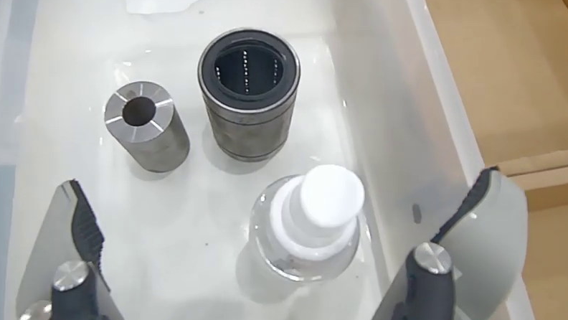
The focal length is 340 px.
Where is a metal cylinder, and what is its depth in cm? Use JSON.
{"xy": [247, 71], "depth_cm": 19.1}
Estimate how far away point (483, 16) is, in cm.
27.1
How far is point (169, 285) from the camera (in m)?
0.204
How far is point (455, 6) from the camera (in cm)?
27.4
